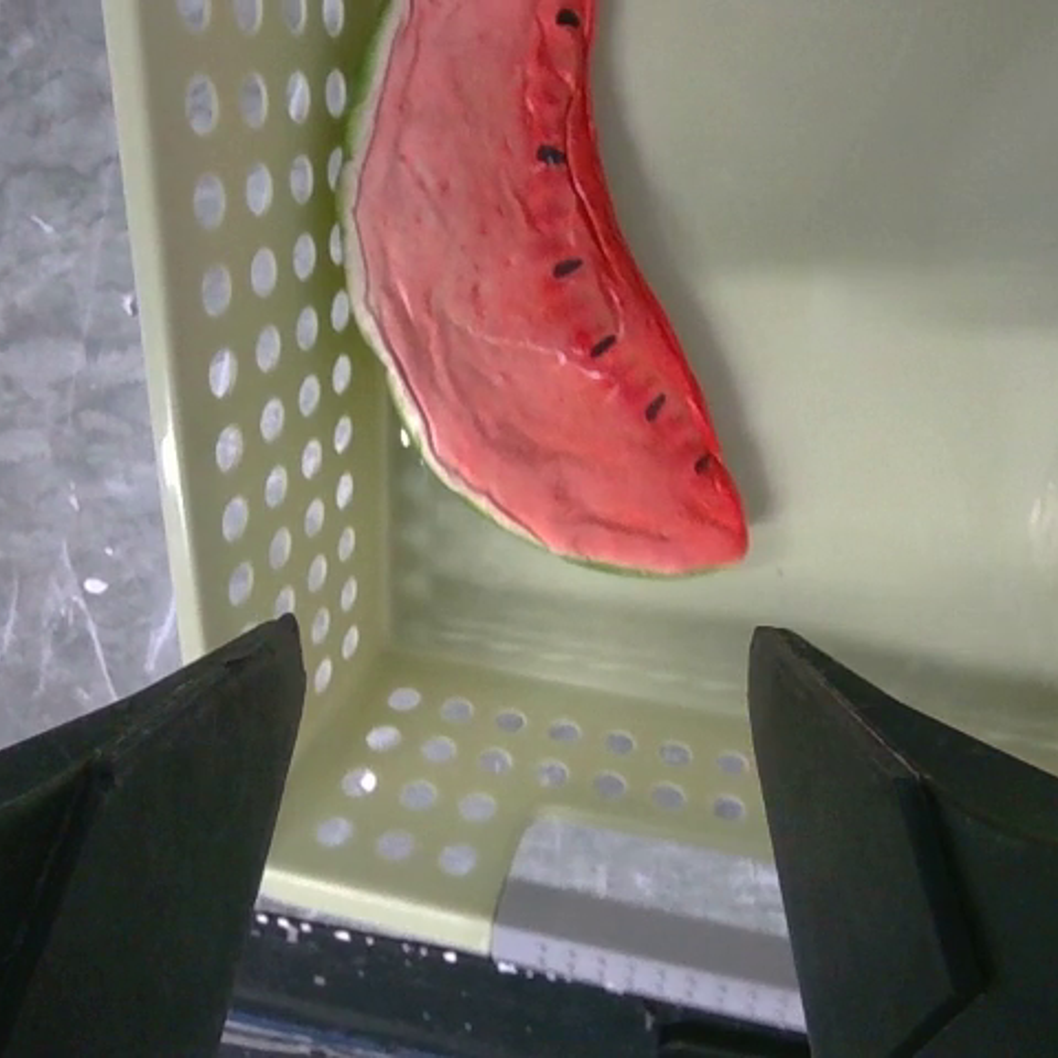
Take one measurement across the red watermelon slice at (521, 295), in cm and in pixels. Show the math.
Actual size ≈ 5.8 cm
Edges: (368, 340), (634, 262)
Size in pixels = √((634 - 368)² + (340 - 262)²) = 277 px
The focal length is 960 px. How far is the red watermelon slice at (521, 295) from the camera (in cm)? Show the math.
Depth = focal length · actual size / size in pixels = 960 · 5.8 / 277 = 20.1 cm
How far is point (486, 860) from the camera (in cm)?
21.6
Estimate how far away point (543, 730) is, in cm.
25.5
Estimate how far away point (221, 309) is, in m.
0.17
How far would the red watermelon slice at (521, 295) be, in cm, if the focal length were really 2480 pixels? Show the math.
Depth = focal length · actual size / size in pixels = 2480 · 5.8 / 277 = 51.9 cm
